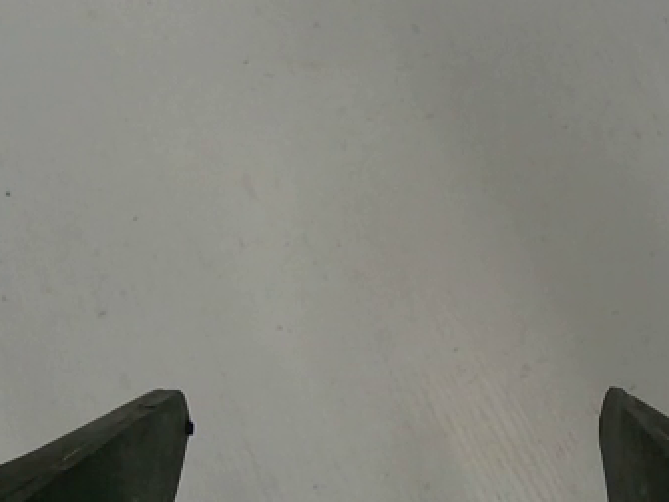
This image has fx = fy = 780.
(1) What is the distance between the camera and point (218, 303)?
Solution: Approximately 324 millimeters
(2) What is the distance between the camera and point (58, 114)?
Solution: Approximately 352 millimeters
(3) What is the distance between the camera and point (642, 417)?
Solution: Approximately 122 millimeters
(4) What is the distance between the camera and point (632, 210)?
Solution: Approximately 321 millimeters
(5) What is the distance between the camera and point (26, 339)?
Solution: Approximately 326 millimeters
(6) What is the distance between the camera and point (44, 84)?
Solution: Approximately 356 millimeters
